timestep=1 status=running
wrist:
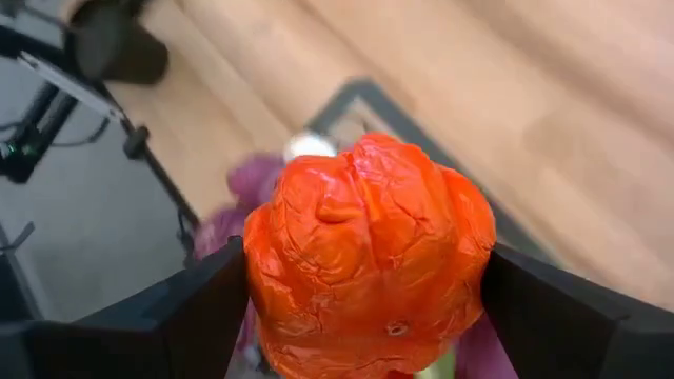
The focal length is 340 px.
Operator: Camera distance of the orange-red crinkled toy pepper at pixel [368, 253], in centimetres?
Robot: 8.3 centimeters
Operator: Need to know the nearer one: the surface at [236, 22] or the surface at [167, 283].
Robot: the surface at [167, 283]
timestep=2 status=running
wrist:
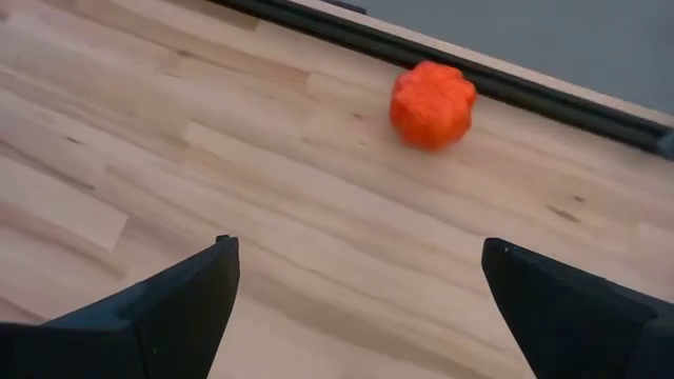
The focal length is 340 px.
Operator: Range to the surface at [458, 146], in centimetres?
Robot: 33.7 centimeters
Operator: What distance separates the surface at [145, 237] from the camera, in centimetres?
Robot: 35.9 centimeters
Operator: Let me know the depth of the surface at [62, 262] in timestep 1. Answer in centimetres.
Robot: 184.9 centimeters
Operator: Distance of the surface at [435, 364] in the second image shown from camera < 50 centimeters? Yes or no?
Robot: yes
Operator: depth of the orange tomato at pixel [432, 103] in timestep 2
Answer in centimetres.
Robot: 28.7 centimeters
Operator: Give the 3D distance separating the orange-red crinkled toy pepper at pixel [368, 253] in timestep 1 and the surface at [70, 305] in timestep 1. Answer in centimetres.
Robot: 231.9 centimeters
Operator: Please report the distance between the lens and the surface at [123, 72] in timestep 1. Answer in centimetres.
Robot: 48.6 centimeters
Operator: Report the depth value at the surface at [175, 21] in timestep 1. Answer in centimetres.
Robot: 54.4 centimeters
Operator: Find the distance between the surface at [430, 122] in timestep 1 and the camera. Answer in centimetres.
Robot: 39.8 centimeters
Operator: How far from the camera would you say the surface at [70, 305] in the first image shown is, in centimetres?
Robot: 181.1 centimeters
